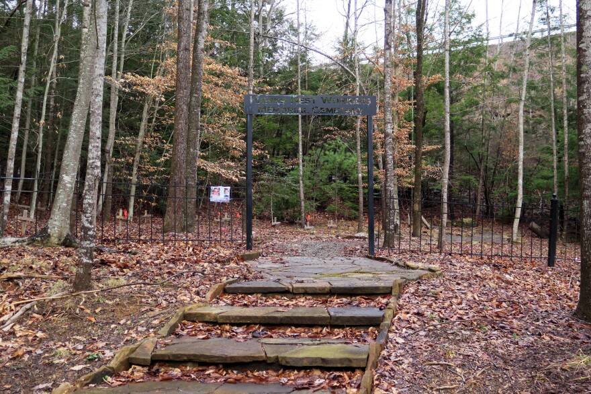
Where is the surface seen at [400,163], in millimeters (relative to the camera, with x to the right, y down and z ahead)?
(4418, -1426, 17250)

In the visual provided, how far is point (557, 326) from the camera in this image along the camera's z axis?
4.27 metres

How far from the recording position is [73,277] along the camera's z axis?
503 cm

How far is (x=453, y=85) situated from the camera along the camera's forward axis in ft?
71.3

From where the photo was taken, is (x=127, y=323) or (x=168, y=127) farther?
(x=168, y=127)

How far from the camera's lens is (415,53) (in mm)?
19703

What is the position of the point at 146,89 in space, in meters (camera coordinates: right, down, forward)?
(-4.91, -3.53, 13.54)

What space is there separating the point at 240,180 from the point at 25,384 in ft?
53.5

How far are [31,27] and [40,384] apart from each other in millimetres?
15845

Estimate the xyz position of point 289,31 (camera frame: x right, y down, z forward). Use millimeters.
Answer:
(-334, -8625, 21469)

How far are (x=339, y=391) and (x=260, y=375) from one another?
0.72 metres

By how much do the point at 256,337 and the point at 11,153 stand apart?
903cm

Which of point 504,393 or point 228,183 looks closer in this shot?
point 504,393

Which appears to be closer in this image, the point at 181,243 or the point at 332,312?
the point at 332,312

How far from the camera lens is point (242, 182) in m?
19.4

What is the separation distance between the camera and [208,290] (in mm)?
5062

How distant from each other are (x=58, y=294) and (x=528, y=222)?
70.2 ft

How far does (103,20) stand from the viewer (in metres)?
4.82

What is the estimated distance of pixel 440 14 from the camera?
18391mm

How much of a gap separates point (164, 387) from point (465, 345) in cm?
267

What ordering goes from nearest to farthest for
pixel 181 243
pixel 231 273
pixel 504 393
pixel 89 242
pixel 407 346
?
pixel 504 393, pixel 407 346, pixel 89 242, pixel 231 273, pixel 181 243

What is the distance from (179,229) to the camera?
30.9 feet

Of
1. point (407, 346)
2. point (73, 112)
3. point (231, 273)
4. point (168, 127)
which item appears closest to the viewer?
point (407, 346)
